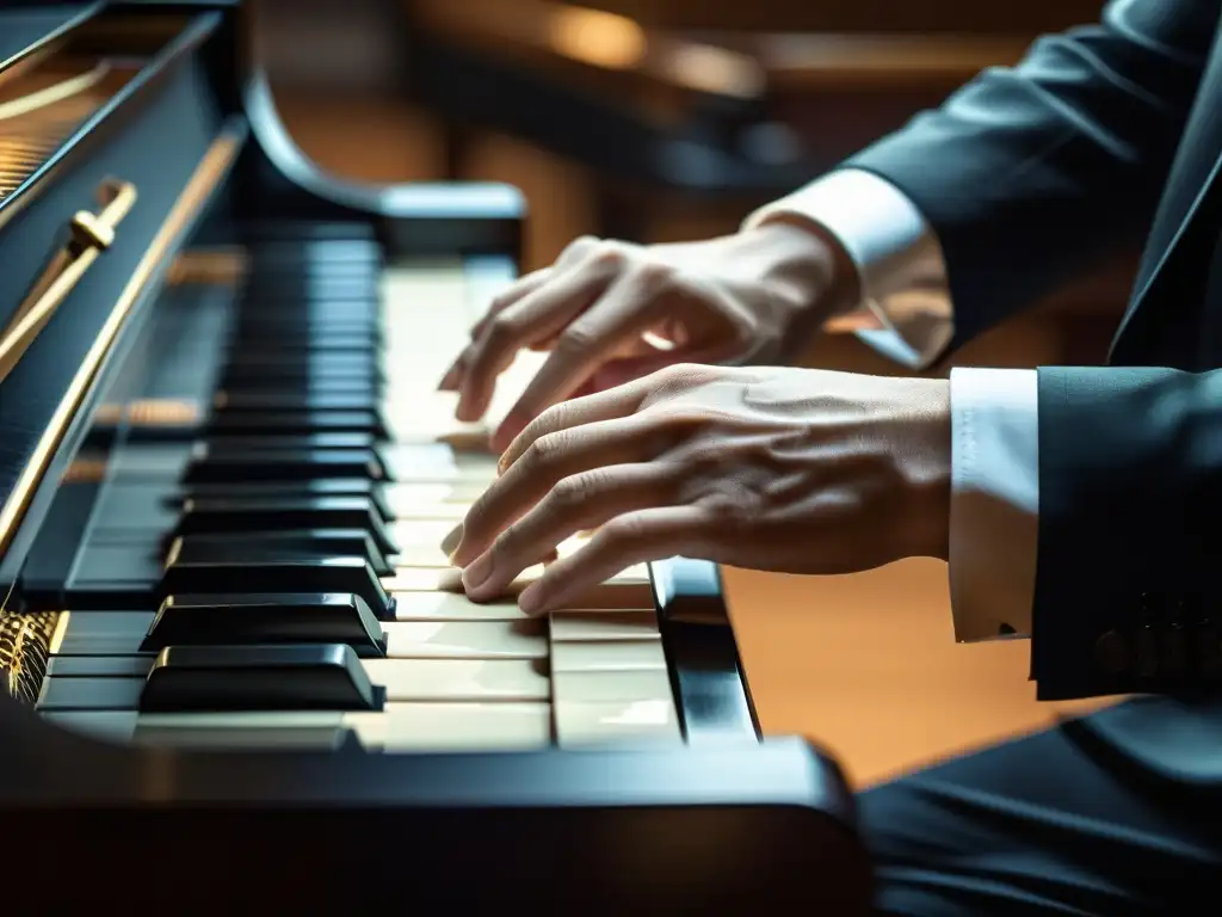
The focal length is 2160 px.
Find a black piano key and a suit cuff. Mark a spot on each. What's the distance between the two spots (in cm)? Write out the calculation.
Black piano key: at (265, 622), depth ≈ 84.0 cm
Suit cuff: at (994, 500), depth ≈ 87.6 cm
Difference across the image ≈ 29.4 cm
Depth difference = 87.6 - 84.0 = 3.6 cm
Distance = √(difference across the image² + depth difference²) = √(29.4² + 3.6²) = 29.6 cm
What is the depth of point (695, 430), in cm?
87.3
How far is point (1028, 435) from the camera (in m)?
0.886
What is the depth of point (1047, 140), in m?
1.219
